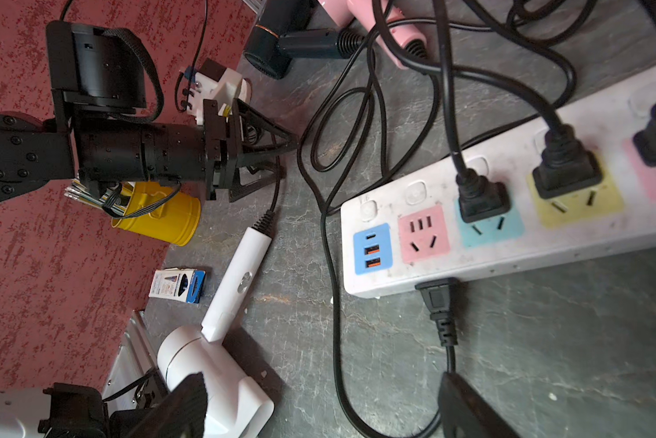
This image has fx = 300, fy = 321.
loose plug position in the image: column 438, row 297
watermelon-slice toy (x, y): not found
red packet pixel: not in this picture
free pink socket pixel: column 423, row 235
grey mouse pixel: not found
